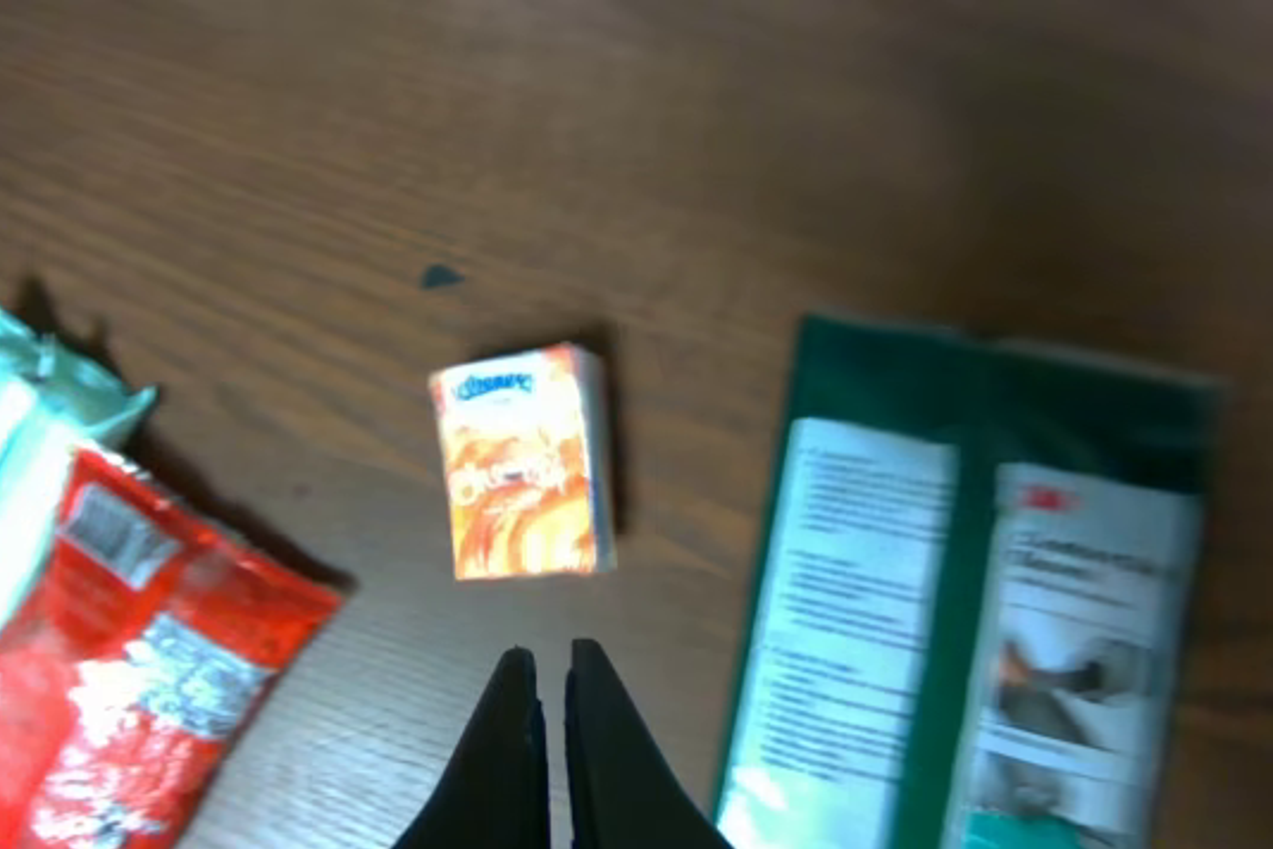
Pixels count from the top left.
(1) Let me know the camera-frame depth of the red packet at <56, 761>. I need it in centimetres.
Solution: 25.8 cm
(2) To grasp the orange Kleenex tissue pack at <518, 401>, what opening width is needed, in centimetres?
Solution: 5.4 cm
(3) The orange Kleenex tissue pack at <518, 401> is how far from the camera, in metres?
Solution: 0.262 m
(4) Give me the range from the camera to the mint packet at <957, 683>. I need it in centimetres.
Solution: 25.1 cm
